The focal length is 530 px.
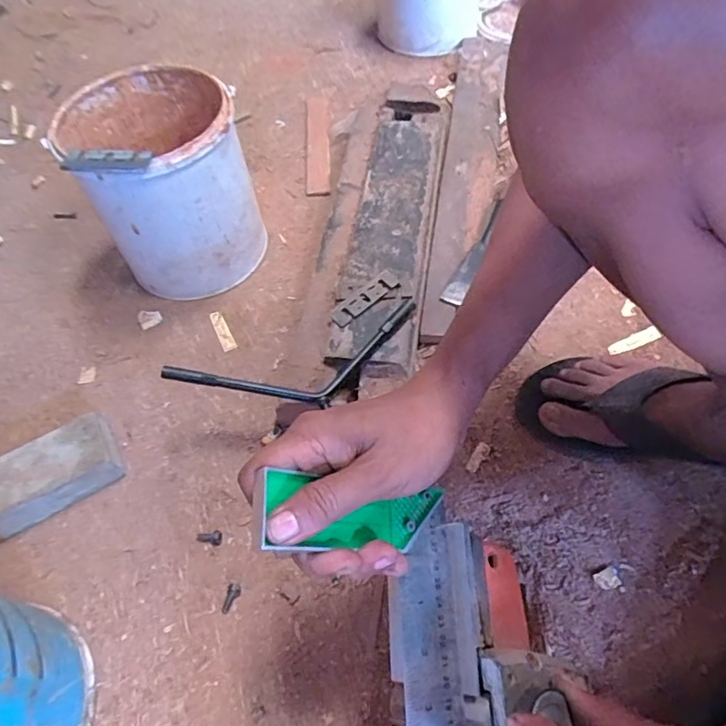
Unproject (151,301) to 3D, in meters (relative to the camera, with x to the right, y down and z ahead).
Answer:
(-0.260, -0.076, 0.655)

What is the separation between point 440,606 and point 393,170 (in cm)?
55.3

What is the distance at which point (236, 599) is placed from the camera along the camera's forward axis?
1.468 feet

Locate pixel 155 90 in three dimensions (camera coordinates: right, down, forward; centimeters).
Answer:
(-23.8, -31.2, 61.7)

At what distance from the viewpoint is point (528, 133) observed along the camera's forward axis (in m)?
0.21

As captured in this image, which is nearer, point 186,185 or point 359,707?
point 359,707

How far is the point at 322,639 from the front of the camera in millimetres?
427

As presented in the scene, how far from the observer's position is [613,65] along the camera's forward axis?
0.17 m

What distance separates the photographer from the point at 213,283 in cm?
64.2

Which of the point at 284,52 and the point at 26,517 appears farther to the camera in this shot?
the point at 284,52

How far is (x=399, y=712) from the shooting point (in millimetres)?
320

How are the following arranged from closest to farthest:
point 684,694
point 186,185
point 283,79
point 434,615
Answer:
point 434,615 → point 684,694 → point 186,185 → point 283,79

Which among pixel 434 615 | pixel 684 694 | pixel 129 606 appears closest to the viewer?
pixel 434 615

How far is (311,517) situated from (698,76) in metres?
0.22

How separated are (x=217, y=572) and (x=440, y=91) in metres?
0.79

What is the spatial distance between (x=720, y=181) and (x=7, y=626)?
46.4cm

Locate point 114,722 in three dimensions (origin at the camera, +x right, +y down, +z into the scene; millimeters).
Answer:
(-193, 279, 404)

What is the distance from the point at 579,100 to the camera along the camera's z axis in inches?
7.18

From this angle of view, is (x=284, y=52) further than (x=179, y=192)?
Yes

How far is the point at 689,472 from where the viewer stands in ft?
1.61

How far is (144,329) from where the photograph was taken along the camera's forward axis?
2.067 feet

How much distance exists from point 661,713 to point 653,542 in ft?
0.42
